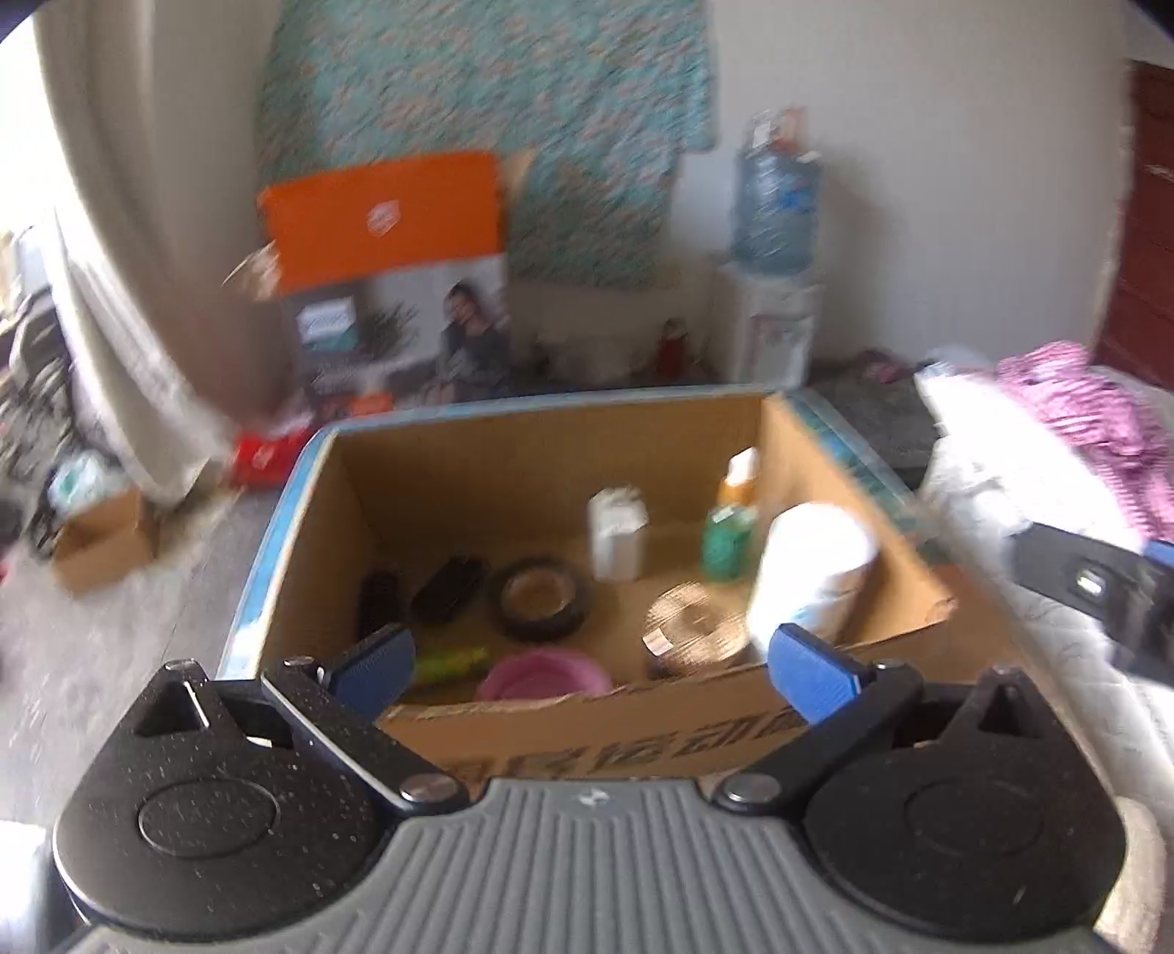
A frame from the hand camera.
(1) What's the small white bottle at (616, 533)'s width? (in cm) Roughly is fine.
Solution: 4 centimeters.
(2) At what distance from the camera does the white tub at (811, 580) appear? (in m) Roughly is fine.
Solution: 0.25 meters.
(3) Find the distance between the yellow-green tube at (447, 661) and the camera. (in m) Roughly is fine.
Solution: 0.31 meters.
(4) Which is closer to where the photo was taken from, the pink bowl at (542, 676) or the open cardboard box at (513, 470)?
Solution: The pink bowl.
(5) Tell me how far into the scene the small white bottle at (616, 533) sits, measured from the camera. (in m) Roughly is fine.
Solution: 0.36 meters.
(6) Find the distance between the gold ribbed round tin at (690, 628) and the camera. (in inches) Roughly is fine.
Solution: 12 inches.
